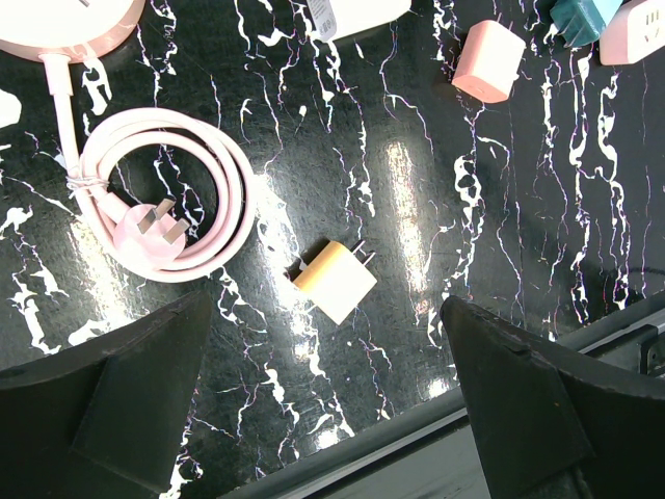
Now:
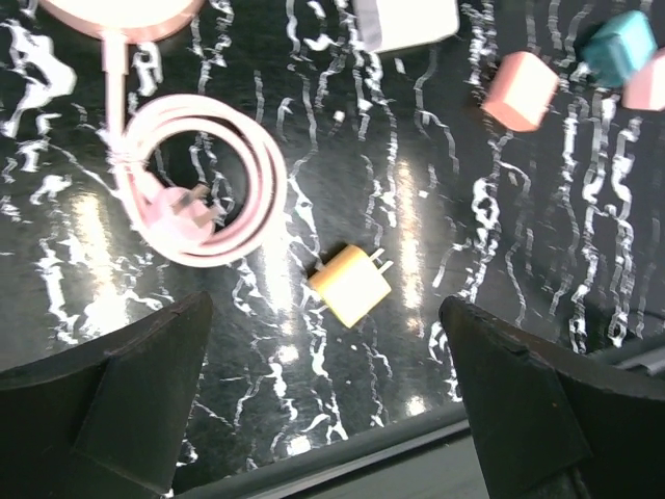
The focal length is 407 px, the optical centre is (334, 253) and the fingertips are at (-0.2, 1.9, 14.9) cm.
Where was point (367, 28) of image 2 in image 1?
[319, 16]
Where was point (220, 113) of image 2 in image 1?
[177, 123]
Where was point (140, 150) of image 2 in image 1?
[99, 171]
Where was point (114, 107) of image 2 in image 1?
[66, 130]
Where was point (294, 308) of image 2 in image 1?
[282, 311]
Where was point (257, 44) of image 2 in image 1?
[206, 47]
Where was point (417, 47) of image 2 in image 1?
[373, 29]
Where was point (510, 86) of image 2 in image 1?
[477, 58]
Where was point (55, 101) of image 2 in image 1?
[4, 131]
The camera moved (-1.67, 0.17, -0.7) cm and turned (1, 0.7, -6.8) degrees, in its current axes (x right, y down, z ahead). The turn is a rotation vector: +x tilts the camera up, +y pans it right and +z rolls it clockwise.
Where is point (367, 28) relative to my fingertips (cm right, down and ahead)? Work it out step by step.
Match in image 1: (319, 16)
Lens distortion: small
Corrected for the turn = (319, 16) rotated by (-1, -0.7, 6.8) degrees = (342, 25)
Shift in x = 342 - 367 = -25 px
Pixels from centre = 342 - 334 = 8 px
Depth = (focal length * move right - pixels from centre * move ahead) / shift = (407 * (-1.67) - 8 * (-0.7)) / (-25) = (-679.69 - (-5.6)) / (-25) = -674.09 / (-25) = 27.0 cm
Right of the camera ~ 2.2 cm
Down from the camera ~ -15.1 cm
From the fingertips = (right, down, depth) - fingertips = (2.2, -15.1, 27.0) - (-0.2, 1.9, 14.9) = (2.4, -17.0, 12.1) cm
Between the fingers? no
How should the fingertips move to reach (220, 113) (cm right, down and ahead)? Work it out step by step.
Match in image 1: (177, 123)
Lens distortion: small
Corrected for the turn = (177, 123) rotated by (-1, -0.7, 6.8) degrees = (188, 112)
Shift in x = 188 - 220 = -32 px
Pixels from centre = 188 - 334 = -146 px
Depth = (focal length * move right - pixels from centre * move ahead) / shift = (407 * (-1.67) - (-146) * (-0.7)) / (-32) = (-679.69 - 102.2) / (-32) = -781.89 / (-32) = 24.4 cm
Right of the camera = (x - centre x) * depth / focal length = (220 - 334) * 24.4 / 407 = -6.8 cm
Down from the camera = (y - centre y) * depth / focal length = (113 - 253) * 24.4 / 407 = -8.4 cm
From the fingertips = (right, down, depth) - fingertips = (-6.8, -8.4, 24.4) - (-0.2, 1.9, 14.9) = (-6.6, -10.3, 9.5) cm
Between the fingers? no
